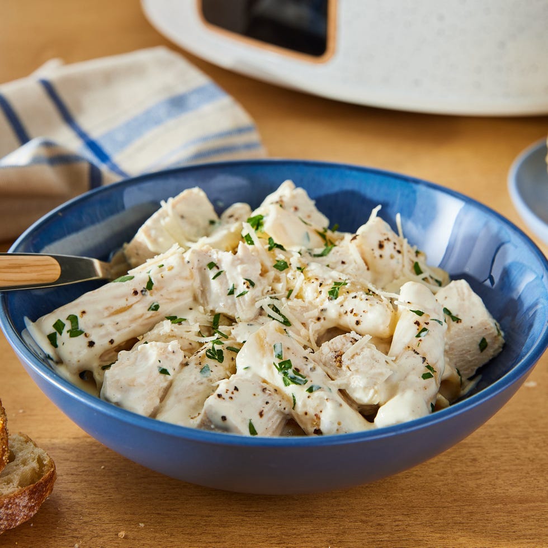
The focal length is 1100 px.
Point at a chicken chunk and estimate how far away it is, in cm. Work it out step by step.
Position in the image: (142, 377)
Endpoints: (110, 401), (179, 348)
Size in the image = √((179 − 110)² + (401 − 348)²) = 87 px
Physical size ≈ 3.0 cm
Distance from the camera = focal length × physical size / size in the image = 1100 × 3.0 / 87 = 37.9 cm
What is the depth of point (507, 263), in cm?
43.6
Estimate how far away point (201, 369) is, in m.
0.387
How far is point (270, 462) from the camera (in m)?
0.342
